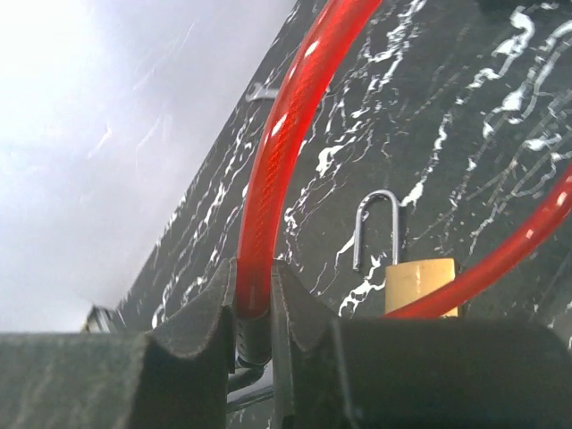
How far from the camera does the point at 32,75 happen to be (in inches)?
20.45

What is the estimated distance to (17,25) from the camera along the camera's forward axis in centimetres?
49.2

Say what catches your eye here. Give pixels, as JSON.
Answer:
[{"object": "red cable", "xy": [276, 179]}]

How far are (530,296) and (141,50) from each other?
23.49 inches

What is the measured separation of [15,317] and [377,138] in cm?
62.5

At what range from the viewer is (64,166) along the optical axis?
0.58 m

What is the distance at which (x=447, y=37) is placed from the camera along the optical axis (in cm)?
41.2

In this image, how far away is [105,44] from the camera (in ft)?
1.84

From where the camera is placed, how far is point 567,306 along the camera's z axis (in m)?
0.26

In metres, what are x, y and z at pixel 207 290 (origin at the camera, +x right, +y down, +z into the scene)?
(-0.022, 0.021, 0.108)

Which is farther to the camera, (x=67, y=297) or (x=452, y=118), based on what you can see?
(x=67, y=297)

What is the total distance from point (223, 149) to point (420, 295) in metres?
0.41

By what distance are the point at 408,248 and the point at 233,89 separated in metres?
0.45

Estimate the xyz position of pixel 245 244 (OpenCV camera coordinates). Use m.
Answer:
(-0.014, 0.010, 0.129)

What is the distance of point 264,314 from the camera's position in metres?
0.13

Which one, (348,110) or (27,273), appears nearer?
(348,110)

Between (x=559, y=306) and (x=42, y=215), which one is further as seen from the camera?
(x=42, y=215)

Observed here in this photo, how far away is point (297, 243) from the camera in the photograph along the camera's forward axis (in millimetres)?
429
